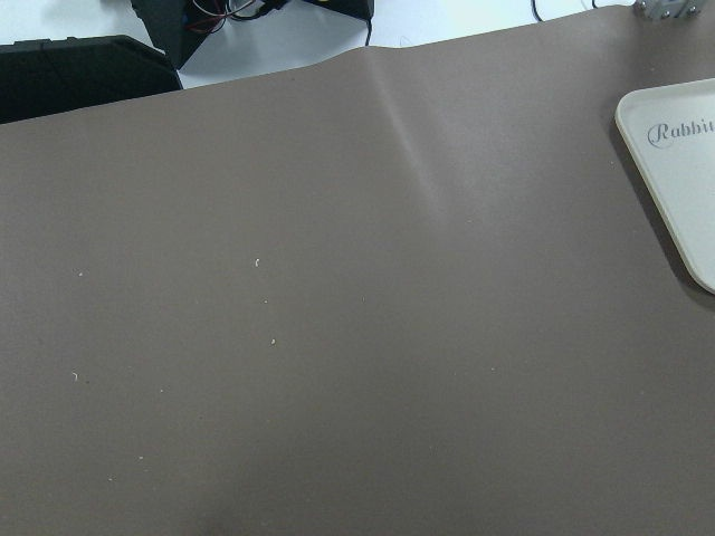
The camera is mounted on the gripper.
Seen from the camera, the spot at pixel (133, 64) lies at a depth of 50 cm.
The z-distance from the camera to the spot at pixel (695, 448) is 39 cm.
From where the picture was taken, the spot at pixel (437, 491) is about 38 cm away.
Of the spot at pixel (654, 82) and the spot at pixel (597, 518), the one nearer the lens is the spot at pixel (597, 518).
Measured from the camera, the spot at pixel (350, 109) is 51 cm away.
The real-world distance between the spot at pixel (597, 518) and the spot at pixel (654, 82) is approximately 43 cm.
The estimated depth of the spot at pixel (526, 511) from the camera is 37 cm.
